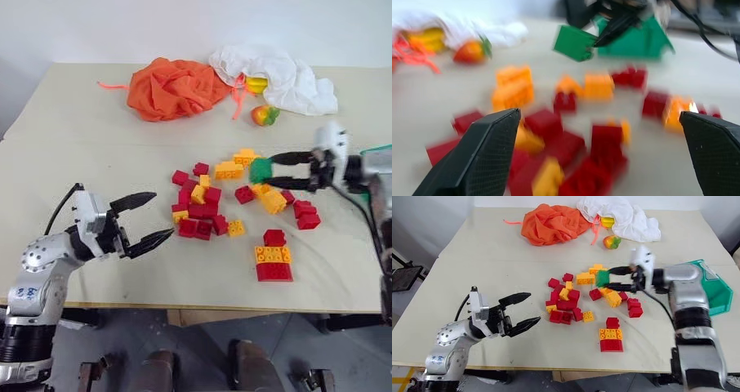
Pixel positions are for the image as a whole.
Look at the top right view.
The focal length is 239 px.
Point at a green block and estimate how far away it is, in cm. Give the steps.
Location: (574, 42)
Opposite edges: (557, 37), (592, 51)
Span in the image = sqrt((592 - 557)^2 + (51 - 37)^2) = 38 px
Physical span ≈ 5.6 cm
Depth = focal length * physical span / span in the image = 239 * 5.6 / 38 = 35.2 cm
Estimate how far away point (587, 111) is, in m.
0.333
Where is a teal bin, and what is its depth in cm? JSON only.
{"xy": [644, 40], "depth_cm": 54.3}
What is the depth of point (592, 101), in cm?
36.0
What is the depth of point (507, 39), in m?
0.619
